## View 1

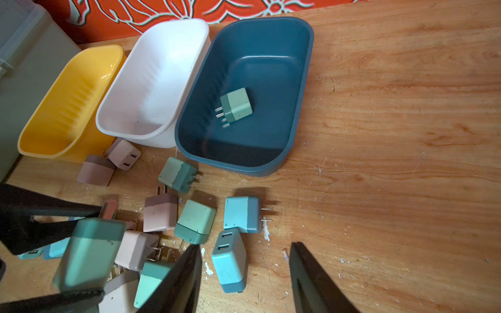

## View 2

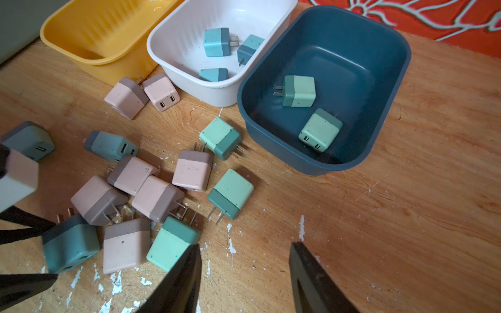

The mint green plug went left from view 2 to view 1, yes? Yes.
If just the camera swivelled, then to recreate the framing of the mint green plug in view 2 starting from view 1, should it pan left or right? Left.
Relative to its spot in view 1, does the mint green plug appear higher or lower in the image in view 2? Higher.
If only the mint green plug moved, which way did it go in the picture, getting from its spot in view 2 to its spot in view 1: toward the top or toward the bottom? Toward the bottom.
